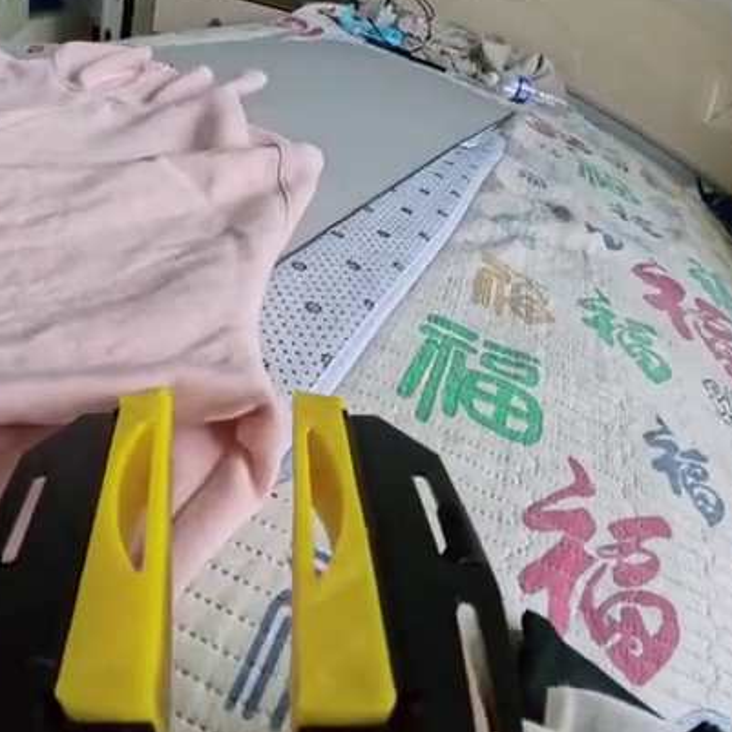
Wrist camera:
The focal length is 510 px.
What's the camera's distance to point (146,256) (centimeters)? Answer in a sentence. From the lens, point (146,256) is about 28.4 centimetres away.
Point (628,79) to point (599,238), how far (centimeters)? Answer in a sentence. The actual distance between point (628,79) and point (599,238) is close to 156.1 centimetres.
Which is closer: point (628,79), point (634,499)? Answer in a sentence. Checking point (628,79) against point (634,499), the one with less depth is point (634,499).
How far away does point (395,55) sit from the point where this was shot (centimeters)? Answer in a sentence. From the lens, point (395,55) is about 132.9 centimetres away.
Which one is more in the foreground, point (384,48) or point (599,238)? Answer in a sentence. For point (384,48) versus point (599,238), closer to the camera is point (599,238).
